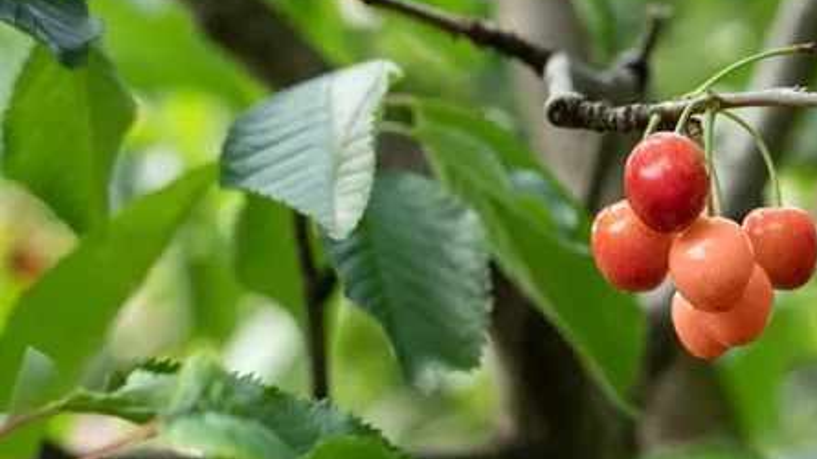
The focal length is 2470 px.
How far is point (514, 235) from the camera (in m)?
0.558
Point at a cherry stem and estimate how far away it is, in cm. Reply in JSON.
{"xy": [753, 61], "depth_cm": 50.4}
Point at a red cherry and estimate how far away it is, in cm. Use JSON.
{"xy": [667, 182], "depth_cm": 46.0}
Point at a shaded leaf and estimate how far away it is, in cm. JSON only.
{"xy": [419, 272], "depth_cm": 54.3}
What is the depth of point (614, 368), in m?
0.577
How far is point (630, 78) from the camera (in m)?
0.603
